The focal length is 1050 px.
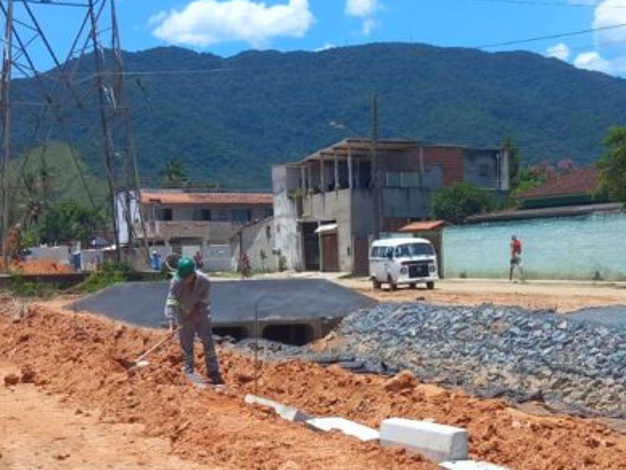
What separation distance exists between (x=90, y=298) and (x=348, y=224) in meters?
28.7

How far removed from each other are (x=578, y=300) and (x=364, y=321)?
19.8ft

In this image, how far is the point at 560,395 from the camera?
12636 mm

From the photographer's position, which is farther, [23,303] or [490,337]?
[23,303]

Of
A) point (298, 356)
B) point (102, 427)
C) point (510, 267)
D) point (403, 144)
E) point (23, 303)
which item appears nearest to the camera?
point (102, 427)

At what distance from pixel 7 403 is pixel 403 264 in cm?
2164

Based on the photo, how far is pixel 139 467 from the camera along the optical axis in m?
8.15

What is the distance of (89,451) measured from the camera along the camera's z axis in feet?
29.0

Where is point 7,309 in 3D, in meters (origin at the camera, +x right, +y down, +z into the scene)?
(-7.37, 1.85, 26.10)

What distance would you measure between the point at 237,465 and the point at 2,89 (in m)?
25.4

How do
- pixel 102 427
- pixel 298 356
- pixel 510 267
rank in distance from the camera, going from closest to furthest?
pixel 102 427 → pixel 298 356 → pixel 510 267

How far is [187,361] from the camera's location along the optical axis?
42.0ft

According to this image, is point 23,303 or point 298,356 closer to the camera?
point 298,356

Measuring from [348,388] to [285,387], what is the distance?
831mm

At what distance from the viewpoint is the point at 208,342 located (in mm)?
12572

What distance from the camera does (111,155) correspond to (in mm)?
33160

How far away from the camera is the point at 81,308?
78.3 ft

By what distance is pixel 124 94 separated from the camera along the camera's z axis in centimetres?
3126

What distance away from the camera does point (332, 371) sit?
43.9ft

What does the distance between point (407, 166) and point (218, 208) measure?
22.3 m

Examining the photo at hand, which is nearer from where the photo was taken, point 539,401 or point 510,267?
point 539,401

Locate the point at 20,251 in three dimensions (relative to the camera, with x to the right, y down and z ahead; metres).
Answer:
(-13.85, 0.88, 51.37)

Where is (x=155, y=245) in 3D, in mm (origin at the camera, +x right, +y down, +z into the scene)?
(-9295, 697, 63612)
